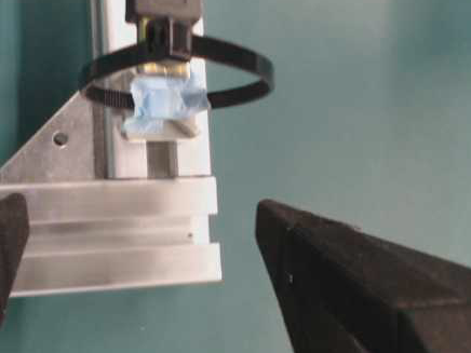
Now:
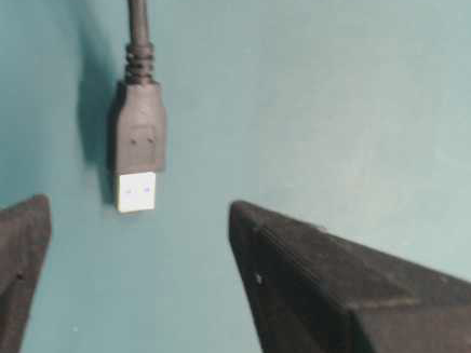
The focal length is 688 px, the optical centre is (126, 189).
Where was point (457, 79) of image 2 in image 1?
out of view
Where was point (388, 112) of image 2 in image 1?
out of view
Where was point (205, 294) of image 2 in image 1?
out of view
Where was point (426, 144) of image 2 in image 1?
out of view
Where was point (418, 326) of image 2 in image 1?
on the gripper
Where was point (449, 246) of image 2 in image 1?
out of view
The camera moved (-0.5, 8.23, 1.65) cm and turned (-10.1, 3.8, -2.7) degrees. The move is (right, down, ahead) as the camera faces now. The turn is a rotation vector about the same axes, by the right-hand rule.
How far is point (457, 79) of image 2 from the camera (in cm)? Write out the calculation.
Same point in image 1: out of view, so can't triangulate
Estimated depth ≈ 24.4 cm
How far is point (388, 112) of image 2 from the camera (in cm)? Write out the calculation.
Same point in image 1: out of view, so can't triangulate
Estimated depth ≈ 23.8 cm
